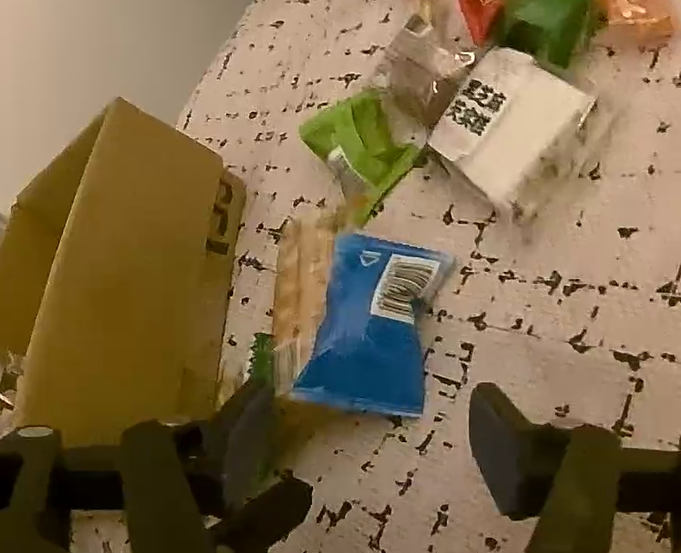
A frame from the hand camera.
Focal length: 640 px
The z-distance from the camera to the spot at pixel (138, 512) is 7.0 cm.
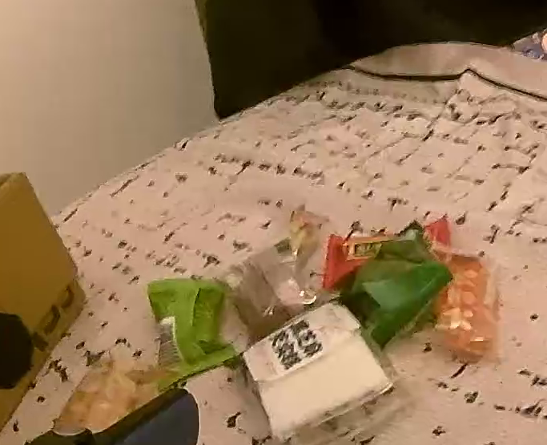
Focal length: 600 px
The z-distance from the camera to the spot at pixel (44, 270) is 34.1 cm.
